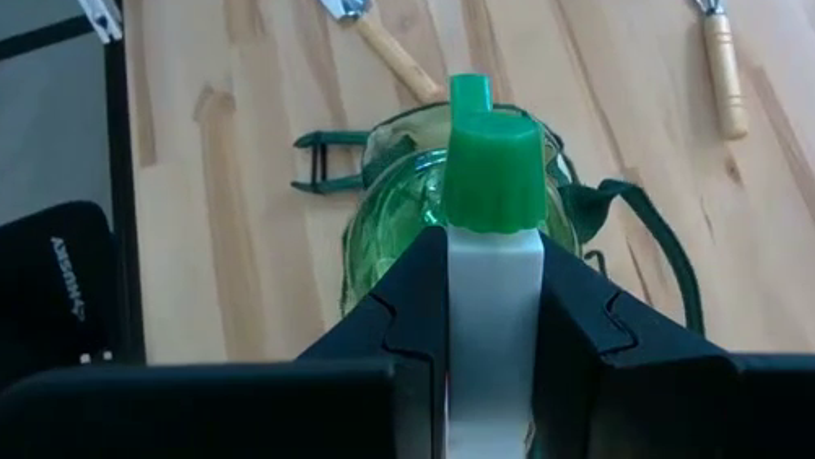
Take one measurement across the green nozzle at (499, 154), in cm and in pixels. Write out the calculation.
True size ≈ 1.6 cm
Endpoints: (447, 151), (544, 157)
Apparent size = sqrt((544 - 447)^2 + (157 - 151)^2) = 97 px
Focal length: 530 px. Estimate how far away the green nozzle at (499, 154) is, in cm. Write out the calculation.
Depth = focal length * true size / apparent size = 530 * 1.6 / 97 = 8.7 cm
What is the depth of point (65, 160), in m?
1.434
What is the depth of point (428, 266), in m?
0.085
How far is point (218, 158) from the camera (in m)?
0.426
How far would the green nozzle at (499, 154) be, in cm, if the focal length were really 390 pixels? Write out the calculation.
Depth = focal length * true size / apparent size = 390 * 1.6 / 97 = 6.4 cm
